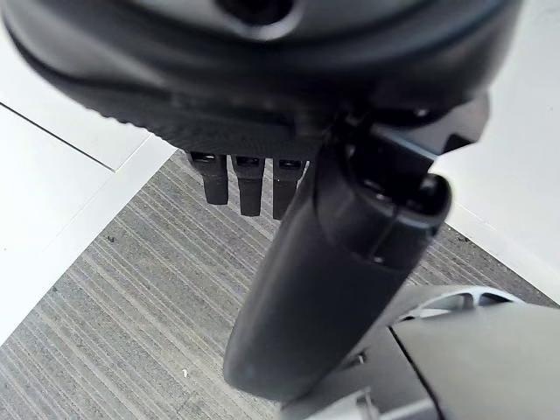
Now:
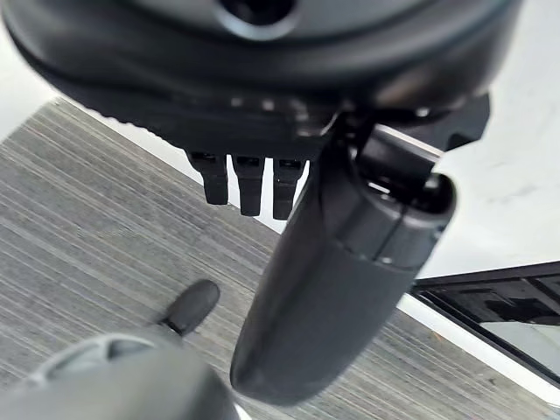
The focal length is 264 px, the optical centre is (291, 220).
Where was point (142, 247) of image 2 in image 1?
hidden
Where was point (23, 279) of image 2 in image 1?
[217, 230]
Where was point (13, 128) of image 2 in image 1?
hidden
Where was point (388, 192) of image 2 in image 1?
on the gripper
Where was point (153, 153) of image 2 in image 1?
hidden
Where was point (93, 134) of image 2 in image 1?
hidden
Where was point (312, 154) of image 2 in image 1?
on the gripper
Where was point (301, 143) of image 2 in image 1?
on the gripper
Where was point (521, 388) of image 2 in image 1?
out of view
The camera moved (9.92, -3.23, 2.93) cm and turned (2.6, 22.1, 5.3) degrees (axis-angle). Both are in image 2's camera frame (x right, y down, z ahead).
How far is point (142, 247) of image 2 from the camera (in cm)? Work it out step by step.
Same point in image 1: hidden, so can't triangulate
Estimated depth ≈ 57.3 cm
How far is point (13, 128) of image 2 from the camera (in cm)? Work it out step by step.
Same point in image 1: hidden, so can't triangulate
Estimated depth ≈ 56.6 cm
